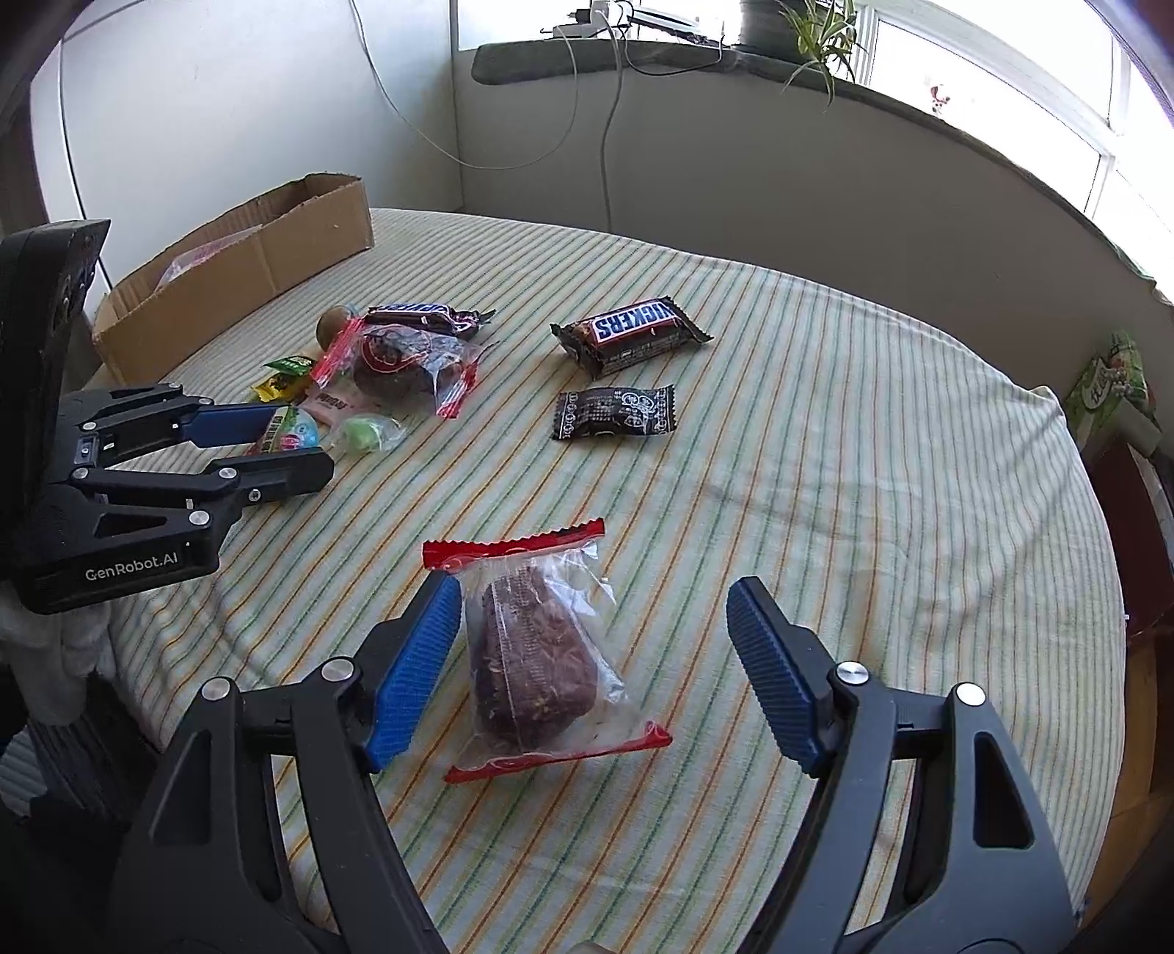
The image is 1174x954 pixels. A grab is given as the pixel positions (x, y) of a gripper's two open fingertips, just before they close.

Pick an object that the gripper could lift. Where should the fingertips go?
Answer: [[596, 309], [668, 379]]

